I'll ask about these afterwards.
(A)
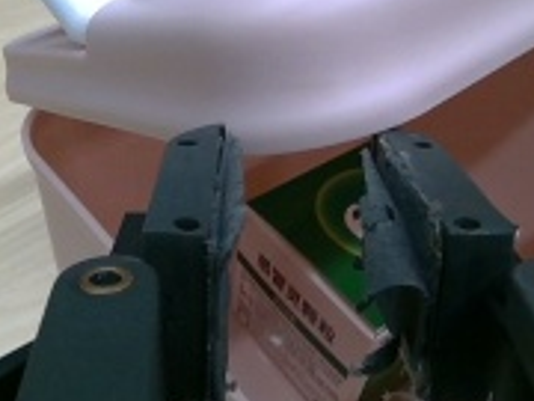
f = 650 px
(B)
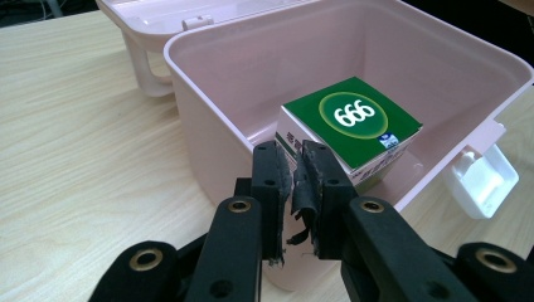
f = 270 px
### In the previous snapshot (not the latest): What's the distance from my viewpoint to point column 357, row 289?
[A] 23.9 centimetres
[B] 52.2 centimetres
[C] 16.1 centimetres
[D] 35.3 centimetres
[A]

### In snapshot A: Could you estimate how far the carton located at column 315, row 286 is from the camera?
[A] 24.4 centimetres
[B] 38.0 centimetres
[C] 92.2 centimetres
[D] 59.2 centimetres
[A]

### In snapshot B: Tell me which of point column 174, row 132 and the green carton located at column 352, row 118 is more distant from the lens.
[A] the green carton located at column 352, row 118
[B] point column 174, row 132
[B]

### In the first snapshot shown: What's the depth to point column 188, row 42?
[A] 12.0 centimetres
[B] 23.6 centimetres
[A]

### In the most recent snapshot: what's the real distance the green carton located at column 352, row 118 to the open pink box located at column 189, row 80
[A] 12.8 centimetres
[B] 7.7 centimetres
[A]

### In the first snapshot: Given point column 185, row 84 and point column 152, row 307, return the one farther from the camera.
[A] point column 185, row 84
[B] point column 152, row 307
[A]

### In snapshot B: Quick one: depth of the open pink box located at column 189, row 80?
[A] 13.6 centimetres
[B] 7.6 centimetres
[A]

